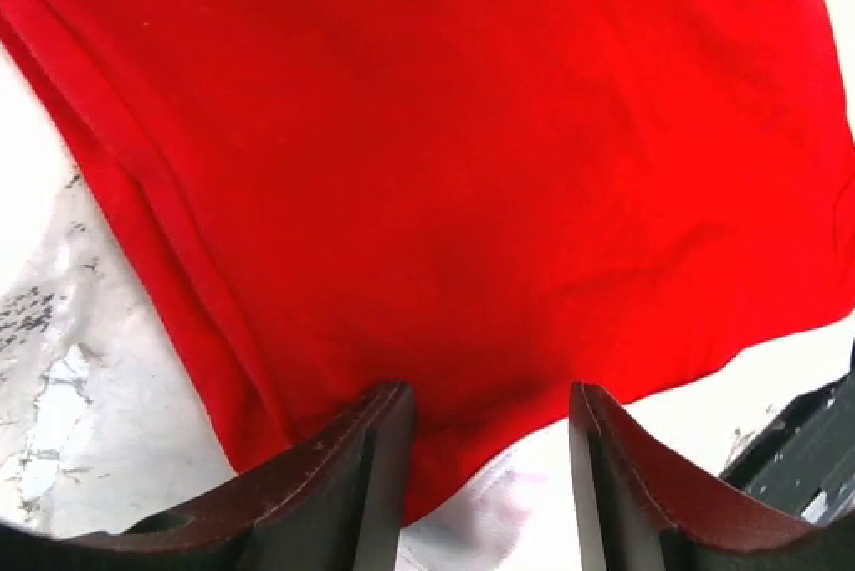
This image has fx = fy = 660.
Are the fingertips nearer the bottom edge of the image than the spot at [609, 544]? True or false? False.
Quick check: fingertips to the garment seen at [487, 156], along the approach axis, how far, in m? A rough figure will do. 0.04 m along the approach axis.
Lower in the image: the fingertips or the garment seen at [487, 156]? In the image, the fingertips appear lower than the garment seen at [487, 156].
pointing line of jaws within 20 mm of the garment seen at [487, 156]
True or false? false
